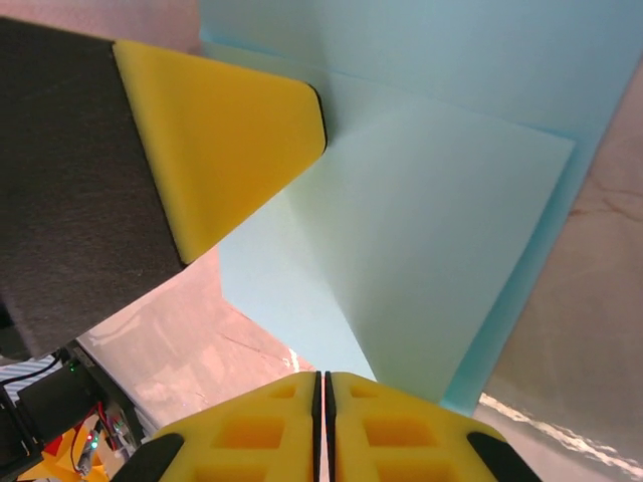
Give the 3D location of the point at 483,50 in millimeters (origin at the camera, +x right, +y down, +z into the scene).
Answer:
(26, -30, 62)

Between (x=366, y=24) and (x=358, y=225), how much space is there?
0.04m

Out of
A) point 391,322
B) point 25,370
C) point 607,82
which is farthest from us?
point 25,370

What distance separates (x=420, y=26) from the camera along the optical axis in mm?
66

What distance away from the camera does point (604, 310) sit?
2.54 inches

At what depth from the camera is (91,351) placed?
16.01 inches

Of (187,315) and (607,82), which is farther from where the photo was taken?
(187,315)

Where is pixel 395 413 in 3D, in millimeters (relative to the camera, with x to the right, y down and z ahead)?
(14, 30, 69)

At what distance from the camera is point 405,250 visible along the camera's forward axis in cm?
8.7

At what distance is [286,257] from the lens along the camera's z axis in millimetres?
117

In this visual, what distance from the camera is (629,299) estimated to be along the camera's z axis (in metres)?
0.06

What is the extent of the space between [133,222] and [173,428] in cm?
3.4

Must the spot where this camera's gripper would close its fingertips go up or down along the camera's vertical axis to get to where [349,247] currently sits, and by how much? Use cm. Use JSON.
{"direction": "up", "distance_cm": 3.4}

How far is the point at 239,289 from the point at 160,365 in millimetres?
144

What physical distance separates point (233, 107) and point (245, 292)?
0.283ft

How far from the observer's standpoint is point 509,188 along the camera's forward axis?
2.64 inches

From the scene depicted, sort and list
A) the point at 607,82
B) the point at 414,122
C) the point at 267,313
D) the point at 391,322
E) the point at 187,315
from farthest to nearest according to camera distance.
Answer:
the point at 187,315, the point at 267,313, the point at 391,322, the point at 414,122, the point at 607,82

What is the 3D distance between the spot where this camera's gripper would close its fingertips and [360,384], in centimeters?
1.5

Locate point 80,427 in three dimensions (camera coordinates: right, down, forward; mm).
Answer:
(-260, 204, 432)

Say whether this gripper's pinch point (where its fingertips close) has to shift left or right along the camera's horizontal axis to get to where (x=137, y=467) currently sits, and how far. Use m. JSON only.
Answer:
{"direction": "left", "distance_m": 0.027}

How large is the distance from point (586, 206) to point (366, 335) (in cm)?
6.2

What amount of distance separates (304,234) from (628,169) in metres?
0.07

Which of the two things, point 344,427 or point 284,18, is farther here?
point 284,18

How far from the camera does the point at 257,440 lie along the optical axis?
0.233ft

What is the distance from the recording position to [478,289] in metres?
0.08

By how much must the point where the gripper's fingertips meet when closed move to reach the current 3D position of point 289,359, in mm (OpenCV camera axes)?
(-11, 7, 47)

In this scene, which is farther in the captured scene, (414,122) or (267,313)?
(267,313)
